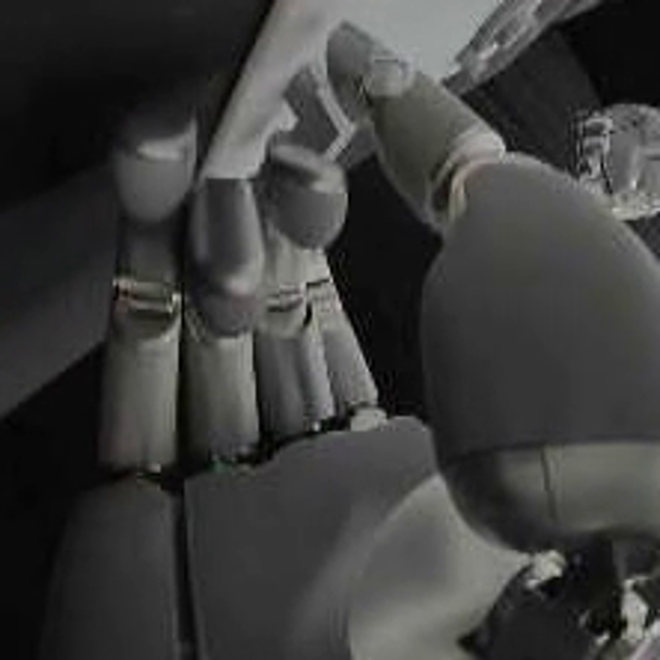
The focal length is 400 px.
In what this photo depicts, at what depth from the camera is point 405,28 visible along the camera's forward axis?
5.98 inches

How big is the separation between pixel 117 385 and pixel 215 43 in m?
0.075

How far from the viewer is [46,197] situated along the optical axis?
99 millimetres

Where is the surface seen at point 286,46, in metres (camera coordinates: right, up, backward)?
(-0.015, 0.068, -0.109)

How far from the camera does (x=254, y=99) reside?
12.6 cm

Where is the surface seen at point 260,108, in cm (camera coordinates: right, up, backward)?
(-2.6, 6.2, -13.3)

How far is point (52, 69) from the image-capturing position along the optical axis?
0.218ft

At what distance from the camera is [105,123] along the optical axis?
0.093 metres

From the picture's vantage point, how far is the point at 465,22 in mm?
205

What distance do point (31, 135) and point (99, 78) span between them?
2.0 cm

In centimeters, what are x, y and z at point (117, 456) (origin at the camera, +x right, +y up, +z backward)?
(-4.9, -2.5, -8.7)

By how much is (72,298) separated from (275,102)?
0.387ft

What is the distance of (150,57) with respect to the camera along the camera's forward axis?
84mm

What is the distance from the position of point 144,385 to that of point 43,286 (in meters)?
0.088

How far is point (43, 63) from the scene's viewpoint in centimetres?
6.3

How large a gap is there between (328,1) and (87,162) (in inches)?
3.19

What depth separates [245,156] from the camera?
15.8 centimetres
